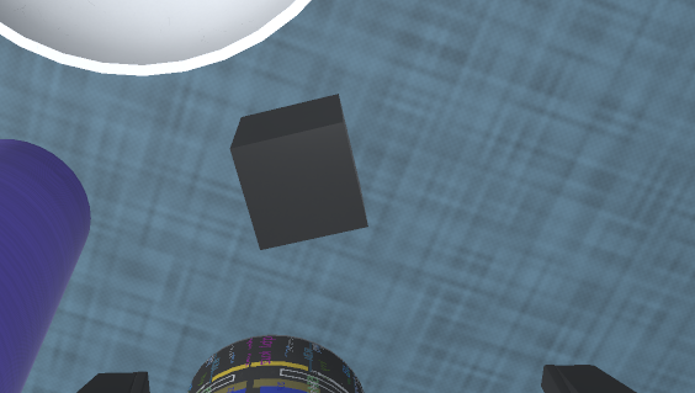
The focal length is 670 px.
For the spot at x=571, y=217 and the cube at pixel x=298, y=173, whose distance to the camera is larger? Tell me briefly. The spot at x=571, y=217 is farther.
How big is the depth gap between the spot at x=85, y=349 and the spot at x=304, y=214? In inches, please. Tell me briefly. About 2.2 inches further away.
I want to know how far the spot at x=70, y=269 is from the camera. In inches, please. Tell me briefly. It's 8.5 inches away.
